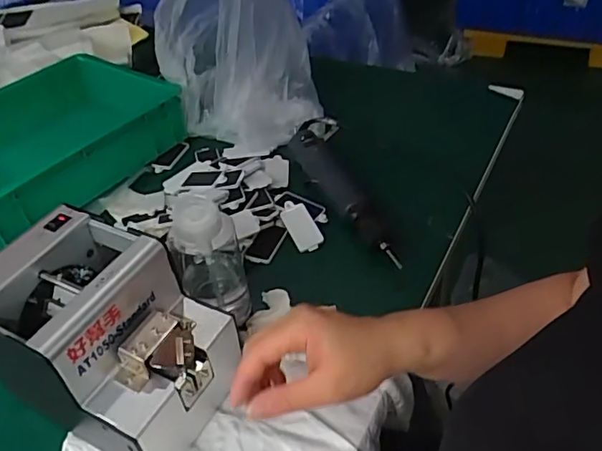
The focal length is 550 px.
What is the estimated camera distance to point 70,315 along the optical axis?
39.0 cm

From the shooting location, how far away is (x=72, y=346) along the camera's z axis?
38.0 cm

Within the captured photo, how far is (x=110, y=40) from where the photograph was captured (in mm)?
989

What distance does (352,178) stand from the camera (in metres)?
0.888

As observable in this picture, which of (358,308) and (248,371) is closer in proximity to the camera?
(248,371)

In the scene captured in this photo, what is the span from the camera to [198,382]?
440 millimetres

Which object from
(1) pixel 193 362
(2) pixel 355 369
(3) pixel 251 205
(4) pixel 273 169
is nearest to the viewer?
(2) pixel 355 369

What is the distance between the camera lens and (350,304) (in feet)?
2.350

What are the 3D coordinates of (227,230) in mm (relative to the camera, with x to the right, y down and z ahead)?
(-66, 5, 487)

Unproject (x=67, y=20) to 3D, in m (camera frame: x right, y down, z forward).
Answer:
(-0.459, -0.404, 1.072)

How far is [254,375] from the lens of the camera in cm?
38.9

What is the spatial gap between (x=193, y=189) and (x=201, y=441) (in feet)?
1.031

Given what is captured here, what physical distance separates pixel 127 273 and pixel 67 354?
7.3 cm

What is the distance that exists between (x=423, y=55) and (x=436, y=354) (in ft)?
7.460

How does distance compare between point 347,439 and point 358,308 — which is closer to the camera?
point 347,439

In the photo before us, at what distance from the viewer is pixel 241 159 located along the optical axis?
2.392 feet

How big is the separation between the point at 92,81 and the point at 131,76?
8.5cm

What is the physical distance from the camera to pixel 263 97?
76.6 cm

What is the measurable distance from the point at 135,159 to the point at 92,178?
0.065 metres

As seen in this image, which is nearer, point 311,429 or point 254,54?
point 311,429

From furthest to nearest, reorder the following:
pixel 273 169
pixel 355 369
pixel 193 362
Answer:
pixel 273 169 > pixel 193 362 > pixel 355 369

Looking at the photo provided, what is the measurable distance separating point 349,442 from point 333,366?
0.110 metres

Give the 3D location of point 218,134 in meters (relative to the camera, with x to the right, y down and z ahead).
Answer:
(-0.115, -0.127, 0.760)
